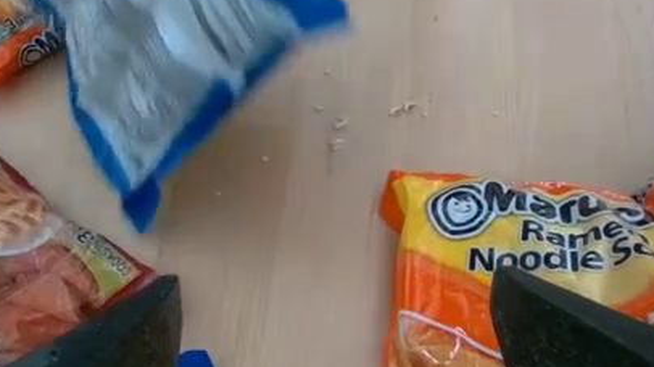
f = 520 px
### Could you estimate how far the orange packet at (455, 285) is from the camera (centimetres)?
Its depth is about 16.8 cm.

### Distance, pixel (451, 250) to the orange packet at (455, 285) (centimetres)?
They're about 1.2 cm apart.

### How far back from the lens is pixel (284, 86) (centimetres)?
Its depth is about 23.9 cm.

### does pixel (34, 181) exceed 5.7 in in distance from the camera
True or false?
True.

